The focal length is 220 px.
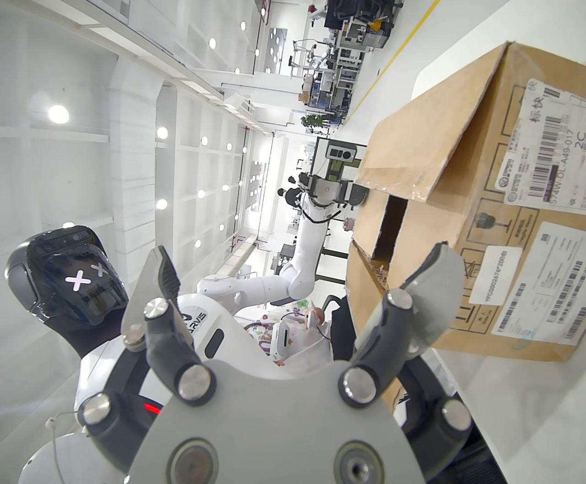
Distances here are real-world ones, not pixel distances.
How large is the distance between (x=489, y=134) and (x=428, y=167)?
47mm

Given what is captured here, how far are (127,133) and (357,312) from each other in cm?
517.5

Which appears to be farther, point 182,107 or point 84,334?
point 182,107

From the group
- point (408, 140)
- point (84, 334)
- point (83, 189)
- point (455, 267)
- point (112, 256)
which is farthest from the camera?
point (112, 256)

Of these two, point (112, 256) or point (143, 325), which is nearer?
point (143, 325)

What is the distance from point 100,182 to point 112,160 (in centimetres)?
48.1

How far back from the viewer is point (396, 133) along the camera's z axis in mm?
279

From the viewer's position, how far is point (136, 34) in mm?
3411

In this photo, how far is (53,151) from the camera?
3238 mm

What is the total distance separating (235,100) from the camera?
5592 mm

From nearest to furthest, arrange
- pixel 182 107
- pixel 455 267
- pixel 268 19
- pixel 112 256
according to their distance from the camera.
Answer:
pixel 455 267 < pixel 112 256 < pixel 182 107 < pixel 268 19

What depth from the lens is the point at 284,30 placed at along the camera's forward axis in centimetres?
559.0

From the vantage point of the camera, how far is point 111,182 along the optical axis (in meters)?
4.111

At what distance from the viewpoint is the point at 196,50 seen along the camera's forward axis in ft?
15.347

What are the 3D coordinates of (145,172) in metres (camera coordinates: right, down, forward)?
(-2.867, -1.237, 4.493)

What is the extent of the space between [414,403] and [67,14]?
517.4 cm

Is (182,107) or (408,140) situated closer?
(408,140)

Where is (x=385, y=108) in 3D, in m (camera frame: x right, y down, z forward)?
(1.290, -1.570, 2.687)

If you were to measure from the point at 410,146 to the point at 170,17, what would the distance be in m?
5.987

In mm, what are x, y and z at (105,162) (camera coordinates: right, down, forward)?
(-3365, -1328, 4027)

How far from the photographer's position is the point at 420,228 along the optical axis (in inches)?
8.37

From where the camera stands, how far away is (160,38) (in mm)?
3888

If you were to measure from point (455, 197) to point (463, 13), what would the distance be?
2257 mm
